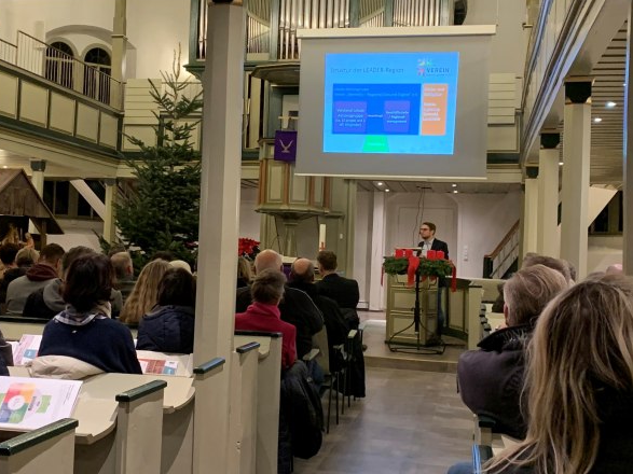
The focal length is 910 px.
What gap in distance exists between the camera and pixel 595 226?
844 inches

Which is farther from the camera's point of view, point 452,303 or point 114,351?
point 452,303

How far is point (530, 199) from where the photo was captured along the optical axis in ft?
50.6

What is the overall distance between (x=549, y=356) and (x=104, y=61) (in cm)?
1973

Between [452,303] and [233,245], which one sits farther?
[452,303]

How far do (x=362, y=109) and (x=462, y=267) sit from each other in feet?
37.6

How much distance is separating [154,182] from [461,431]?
14.1 ft

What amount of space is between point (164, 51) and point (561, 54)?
13081mm

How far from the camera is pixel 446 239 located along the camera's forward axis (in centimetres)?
2037

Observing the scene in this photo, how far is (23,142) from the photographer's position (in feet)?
47.2

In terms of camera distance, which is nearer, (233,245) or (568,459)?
(568,459)

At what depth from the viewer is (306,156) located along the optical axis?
940cm

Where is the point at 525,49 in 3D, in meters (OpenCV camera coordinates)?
(3.51, -3.20, 15.98)

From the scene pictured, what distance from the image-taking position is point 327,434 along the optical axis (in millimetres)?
7257

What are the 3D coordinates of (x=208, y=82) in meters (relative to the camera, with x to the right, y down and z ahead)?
(-0.58, -0.83, 4.87)

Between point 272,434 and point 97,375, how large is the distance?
1.78 m

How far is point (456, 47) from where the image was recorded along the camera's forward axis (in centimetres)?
898

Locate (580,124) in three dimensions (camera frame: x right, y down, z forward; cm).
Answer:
(239, -103, 866)

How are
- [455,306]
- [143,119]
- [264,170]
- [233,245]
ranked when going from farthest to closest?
[143,119], [264,170], [455,306], [233,245]

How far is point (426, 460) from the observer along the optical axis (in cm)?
657

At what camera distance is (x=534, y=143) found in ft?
43.5

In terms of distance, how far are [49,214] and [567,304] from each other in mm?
9624

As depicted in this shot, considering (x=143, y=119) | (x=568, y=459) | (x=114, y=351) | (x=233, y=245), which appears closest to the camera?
(x=568, y=459)
